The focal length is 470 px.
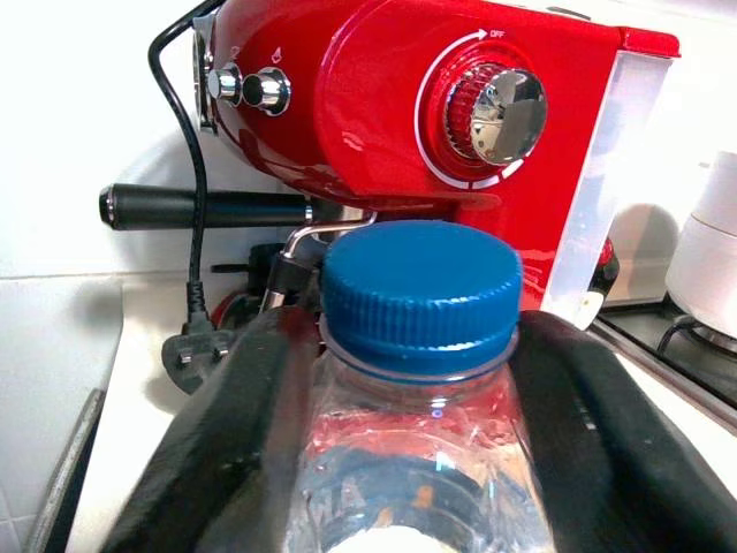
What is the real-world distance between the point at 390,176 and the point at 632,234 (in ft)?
1.620

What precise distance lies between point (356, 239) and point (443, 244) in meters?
0.016

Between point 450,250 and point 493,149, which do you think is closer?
point 450,250

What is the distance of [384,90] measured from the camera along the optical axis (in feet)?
0.625

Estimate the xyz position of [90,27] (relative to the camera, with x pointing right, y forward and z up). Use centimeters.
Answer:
(-19.3, 32.0, 17.2)

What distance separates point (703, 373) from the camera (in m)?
0.427

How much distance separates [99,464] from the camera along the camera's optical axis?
0.928 feet

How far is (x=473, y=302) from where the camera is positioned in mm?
65

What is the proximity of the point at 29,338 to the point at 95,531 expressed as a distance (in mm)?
217

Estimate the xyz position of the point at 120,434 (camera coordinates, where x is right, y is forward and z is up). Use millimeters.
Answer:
(-164, 306, -102)

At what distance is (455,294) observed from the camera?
0.214 feet

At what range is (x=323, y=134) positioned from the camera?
0.188m

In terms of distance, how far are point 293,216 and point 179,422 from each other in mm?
267

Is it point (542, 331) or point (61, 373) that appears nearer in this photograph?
point (542, 331)

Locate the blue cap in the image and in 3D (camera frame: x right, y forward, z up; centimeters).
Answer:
[420,288], at (0.7, 6.7, -0.2)

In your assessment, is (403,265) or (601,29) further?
(601,29)

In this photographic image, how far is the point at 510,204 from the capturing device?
0.245 meters

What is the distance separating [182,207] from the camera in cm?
29.3
